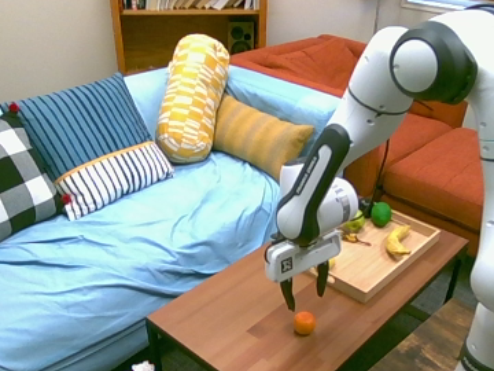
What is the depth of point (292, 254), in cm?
119.2
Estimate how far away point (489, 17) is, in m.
0.76
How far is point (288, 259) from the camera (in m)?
1.19
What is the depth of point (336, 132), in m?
0.91
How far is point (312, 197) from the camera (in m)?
0.98
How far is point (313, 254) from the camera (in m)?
1.23
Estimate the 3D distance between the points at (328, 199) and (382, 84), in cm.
25.6
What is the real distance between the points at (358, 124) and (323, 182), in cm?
11.5
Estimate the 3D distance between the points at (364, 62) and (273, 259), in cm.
45.2
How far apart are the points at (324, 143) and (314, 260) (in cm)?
36.4
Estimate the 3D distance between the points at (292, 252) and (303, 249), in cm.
3.3
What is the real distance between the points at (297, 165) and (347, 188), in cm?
11.3
